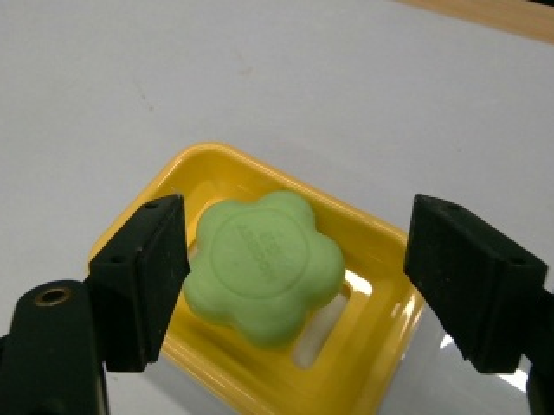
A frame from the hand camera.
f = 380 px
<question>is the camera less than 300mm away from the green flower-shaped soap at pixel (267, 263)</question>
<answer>yes</answer>
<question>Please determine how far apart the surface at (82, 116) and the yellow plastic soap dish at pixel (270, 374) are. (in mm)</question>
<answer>approx 207mm</answer>
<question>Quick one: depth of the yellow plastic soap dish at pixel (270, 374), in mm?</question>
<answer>Roughly 157mm from the viewpoint.</answer>
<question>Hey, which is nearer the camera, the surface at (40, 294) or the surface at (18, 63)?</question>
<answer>The surface at (40, 294) is nearer.</answer>
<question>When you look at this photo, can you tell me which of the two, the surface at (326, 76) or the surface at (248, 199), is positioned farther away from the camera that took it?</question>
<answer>The more distant is the surface at (326, 76).</answer>
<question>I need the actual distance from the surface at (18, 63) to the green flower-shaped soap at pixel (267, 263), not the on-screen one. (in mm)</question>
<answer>273mm or so.</answer>
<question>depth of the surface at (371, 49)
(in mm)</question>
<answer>I'd say 271mm.</answer>
